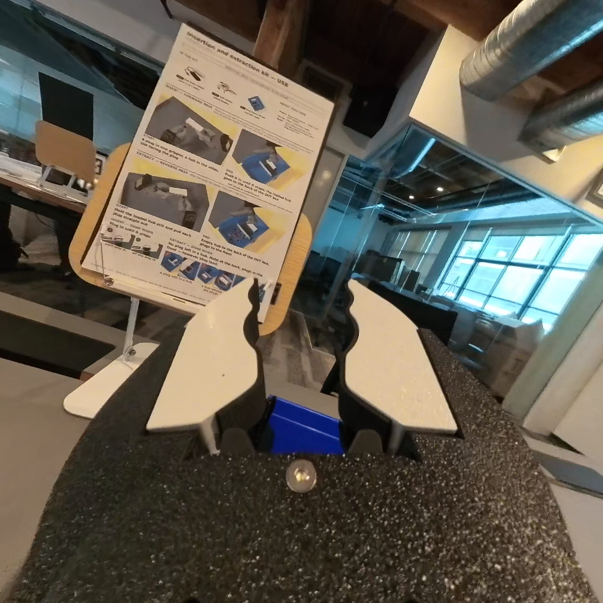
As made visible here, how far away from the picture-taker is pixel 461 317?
13.776ft

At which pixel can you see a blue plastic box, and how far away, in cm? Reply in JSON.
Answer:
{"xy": [303, 430], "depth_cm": 37.1}

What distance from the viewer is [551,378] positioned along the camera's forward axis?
309.3 cm

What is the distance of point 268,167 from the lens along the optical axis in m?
0.442

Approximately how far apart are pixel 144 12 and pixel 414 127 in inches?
136.11

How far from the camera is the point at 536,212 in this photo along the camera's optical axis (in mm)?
3578

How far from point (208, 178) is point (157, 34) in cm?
428.3

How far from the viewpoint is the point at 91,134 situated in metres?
1.456

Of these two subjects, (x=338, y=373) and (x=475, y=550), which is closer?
(x=475, y=550)

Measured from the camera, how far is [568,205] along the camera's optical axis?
2.584 metres

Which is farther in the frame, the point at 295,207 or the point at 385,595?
the point at 295,207

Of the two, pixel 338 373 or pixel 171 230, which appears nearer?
pixel 171 230

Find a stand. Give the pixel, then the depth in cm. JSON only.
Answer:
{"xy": [65, 153], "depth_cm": 148.6}

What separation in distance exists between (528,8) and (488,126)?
83.9 cm

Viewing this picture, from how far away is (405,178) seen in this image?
4067mm

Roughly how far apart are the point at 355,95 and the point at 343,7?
77.5 centimetres

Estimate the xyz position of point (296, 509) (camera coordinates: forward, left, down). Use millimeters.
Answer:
(44, 1, 36)

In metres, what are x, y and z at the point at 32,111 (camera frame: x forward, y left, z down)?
(3.225, 3.425, -2.416)

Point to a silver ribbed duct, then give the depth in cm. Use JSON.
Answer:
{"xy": [522, 42], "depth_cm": 171.2}

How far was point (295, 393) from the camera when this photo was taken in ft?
1.924
